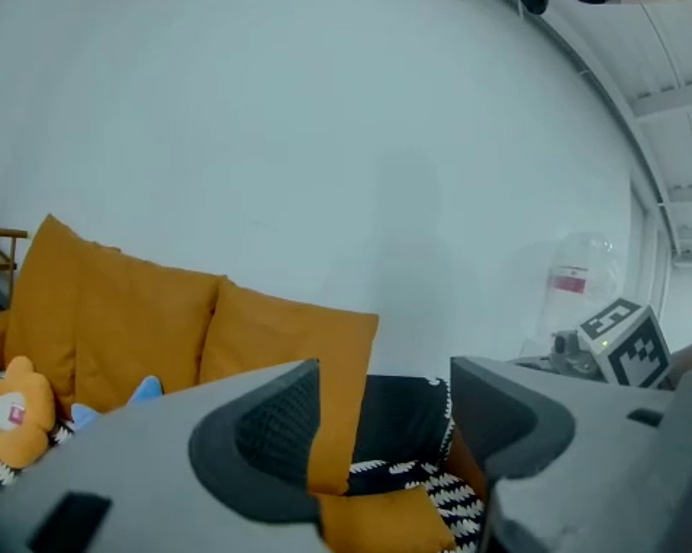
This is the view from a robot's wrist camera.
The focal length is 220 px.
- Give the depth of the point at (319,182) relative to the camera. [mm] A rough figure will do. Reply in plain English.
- The image puts the point at (319,182) at a depth of 559 mm.
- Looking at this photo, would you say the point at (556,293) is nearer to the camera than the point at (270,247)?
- no
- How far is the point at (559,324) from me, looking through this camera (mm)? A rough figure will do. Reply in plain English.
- From the lens, the point at (559,324) is about 624 mm away.
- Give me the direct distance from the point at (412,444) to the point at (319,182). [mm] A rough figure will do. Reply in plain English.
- The straight-line distance between the point at (412,444) and the point at (319,182) is 820 mm.
